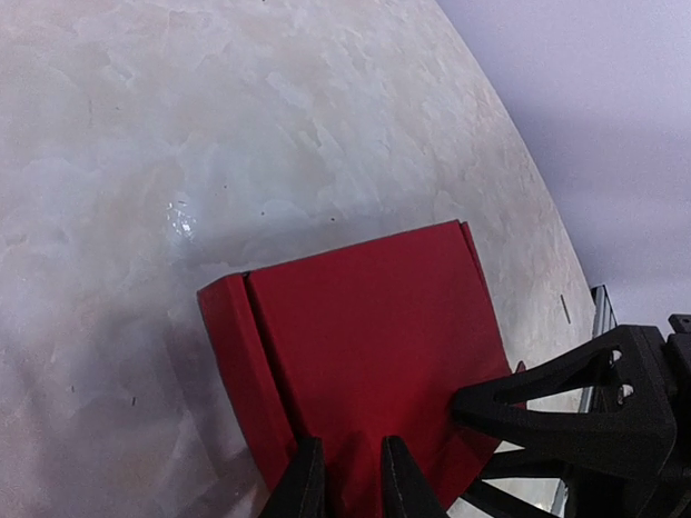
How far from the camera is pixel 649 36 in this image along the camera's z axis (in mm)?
306

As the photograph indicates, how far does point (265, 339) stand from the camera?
3.81 inches

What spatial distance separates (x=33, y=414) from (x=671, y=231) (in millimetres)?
616

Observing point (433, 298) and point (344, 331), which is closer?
point (344, 331)

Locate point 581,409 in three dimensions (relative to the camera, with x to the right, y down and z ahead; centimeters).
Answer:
(22.9, 14.7, 31.6)

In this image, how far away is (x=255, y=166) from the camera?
145mm

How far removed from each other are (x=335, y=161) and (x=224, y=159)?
5.7 cm

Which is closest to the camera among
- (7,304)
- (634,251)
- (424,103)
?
(7,304)

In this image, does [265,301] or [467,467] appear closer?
[265,301]

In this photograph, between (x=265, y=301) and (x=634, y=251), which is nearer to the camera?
(x=265, y=301)

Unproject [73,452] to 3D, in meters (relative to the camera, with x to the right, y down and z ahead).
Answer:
(-0.071, 0.051, 0.077)

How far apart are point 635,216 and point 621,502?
0.448m

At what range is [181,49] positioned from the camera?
0.135m

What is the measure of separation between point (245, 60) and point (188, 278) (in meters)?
0.103

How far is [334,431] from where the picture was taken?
0.099 m

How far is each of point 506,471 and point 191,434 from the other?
0.424ft

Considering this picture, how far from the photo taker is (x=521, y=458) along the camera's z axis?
5.60 inches

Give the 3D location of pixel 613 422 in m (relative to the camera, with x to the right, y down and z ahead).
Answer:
(0.081, 0.050, 0.092)

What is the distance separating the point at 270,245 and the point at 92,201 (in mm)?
64

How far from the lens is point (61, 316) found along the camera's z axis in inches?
3.39

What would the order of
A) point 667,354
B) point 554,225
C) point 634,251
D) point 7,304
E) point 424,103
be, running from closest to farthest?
point 7,304
point 667,354
point 424,103
point 554,225
point 634,251

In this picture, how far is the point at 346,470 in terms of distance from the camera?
0.098 meters

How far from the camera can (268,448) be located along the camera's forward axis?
0.326ft
